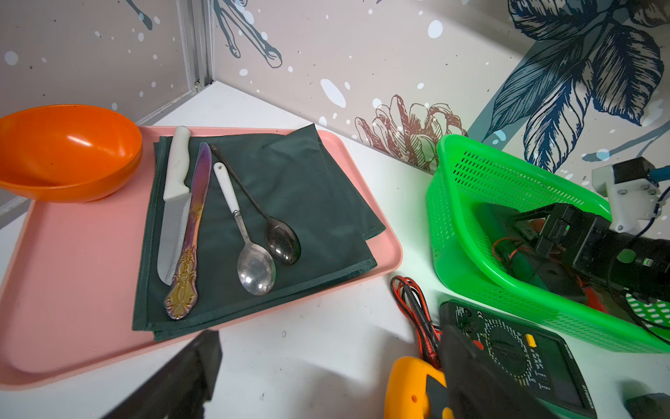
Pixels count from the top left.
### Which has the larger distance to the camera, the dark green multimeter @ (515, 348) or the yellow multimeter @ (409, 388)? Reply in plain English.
Looks like the dark green multimeter.

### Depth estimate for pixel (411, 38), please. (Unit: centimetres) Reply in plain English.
Looks like 40.0cm.

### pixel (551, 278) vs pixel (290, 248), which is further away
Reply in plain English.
Probably pixel (551, 278).

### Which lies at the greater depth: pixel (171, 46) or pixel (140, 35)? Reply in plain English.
It's pixel (171, 46).

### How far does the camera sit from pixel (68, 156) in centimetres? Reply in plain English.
The depth is 24.2cm.

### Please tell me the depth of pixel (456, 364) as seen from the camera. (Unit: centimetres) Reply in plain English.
Looks like 8.5cm.

